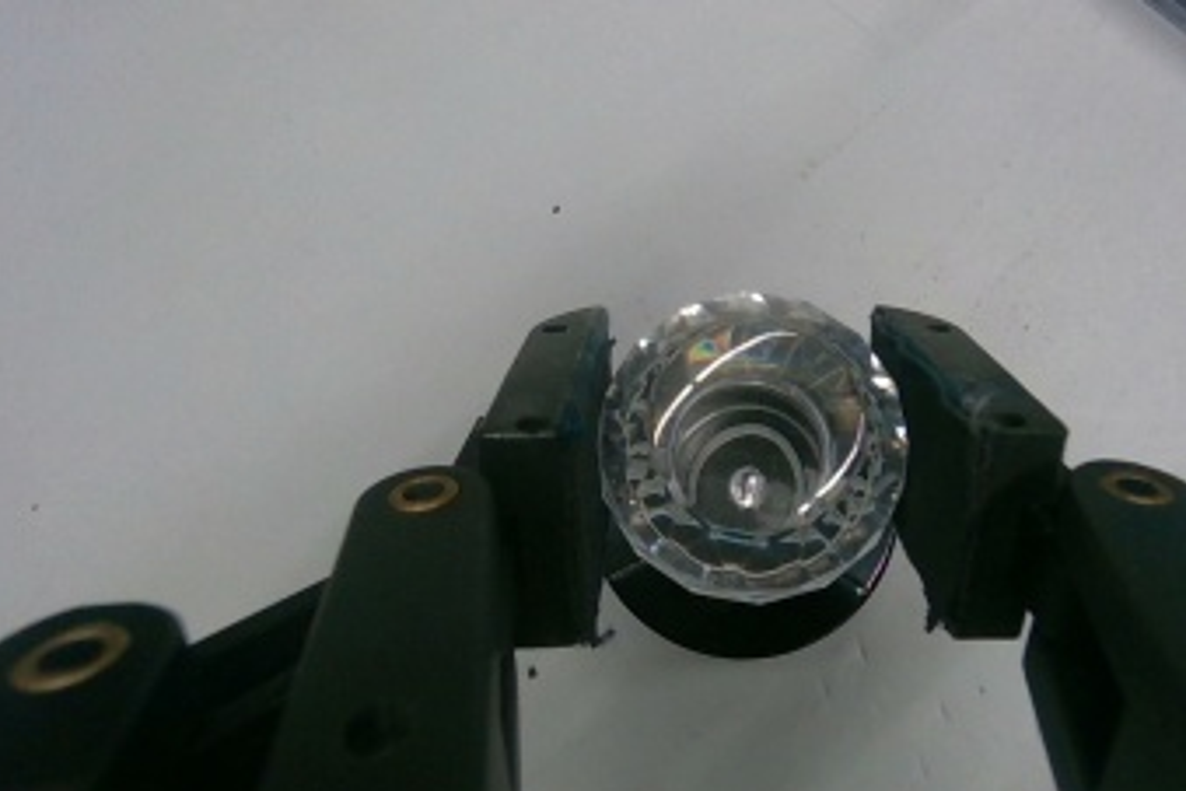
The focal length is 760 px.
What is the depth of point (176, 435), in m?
0.156
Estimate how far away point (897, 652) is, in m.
0.142
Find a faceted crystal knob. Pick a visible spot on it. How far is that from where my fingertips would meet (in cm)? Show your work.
Where the fingertips would meet: pixel (734, 388), depth ≈ 10.8 cm
Faceted crystal knob: pixel (753, 425), depth ≈ 9.7 cm
Forward = object depth - fingertip depth = 9.7 - 10.8 = -1.1 cm
Right of the fingertips ≈ 0.2 cm
Down from the fingertips ≈ 0.5 cm
Straight-line distance = √(forward² + right² + down²) = √((-1.1)² + 0.2² + 0.5²) = 1.2 cm
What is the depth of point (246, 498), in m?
0.153
